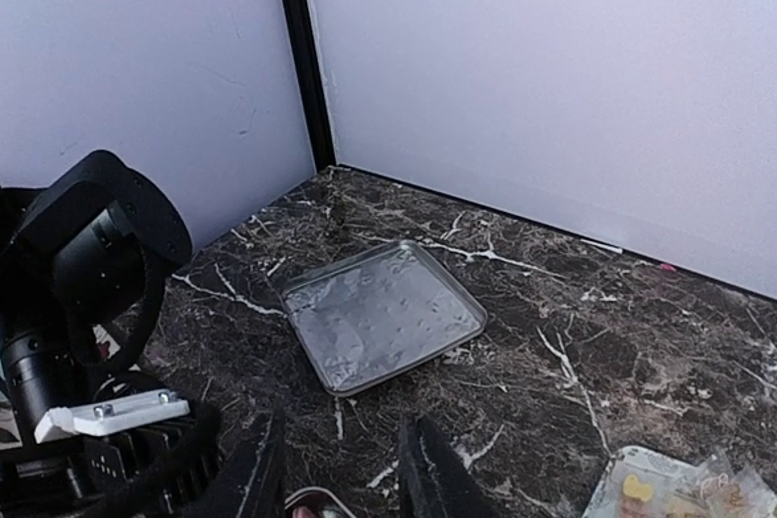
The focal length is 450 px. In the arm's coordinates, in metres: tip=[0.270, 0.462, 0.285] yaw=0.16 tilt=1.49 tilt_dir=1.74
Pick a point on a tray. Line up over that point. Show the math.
Tray: at (381, 311)
Where the gripper would land: below the picture
Gap right in the picture ~ 0.008 m
Gap up in the picture ~ 0.309 m
Picture right, in the arm's axes = (cos(yaw), sin(yaw)) = (cos(0.16), sin(0.16)) = (0.987, 0.159)
Picture up, in the arm's axes = (-sin(yaw), cos(yaw)) = (-0.159, 0.987)
Move = gap right * picture right + gap up * picture up = 0.008 * (0.987, 0.159) + 0.309 * (-0.159, 0.987) = (-0.041, 0.306) m
Target = tip + move = (0.270, 0.462) + (-0.041, 0.306) = (0.229, 0.768) m
Distance to move = sqrt((-0.041)**2 + 0.306**2) = 0.309 m
Lined up to begin with (within 0.02 m)? 0.309 >= 0.02, so no
